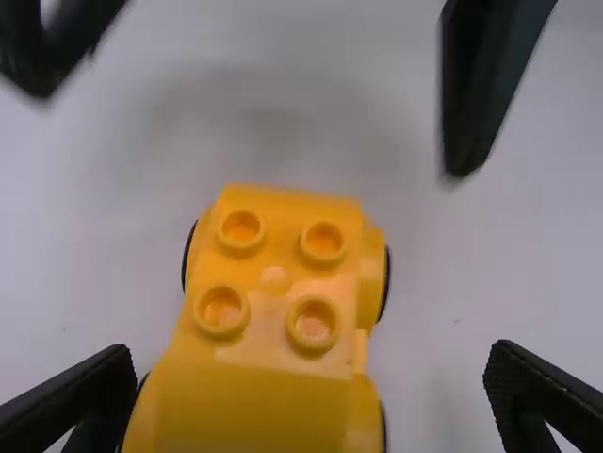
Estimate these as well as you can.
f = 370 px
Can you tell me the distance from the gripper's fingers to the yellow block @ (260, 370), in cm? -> About 3.3cm straight-line.
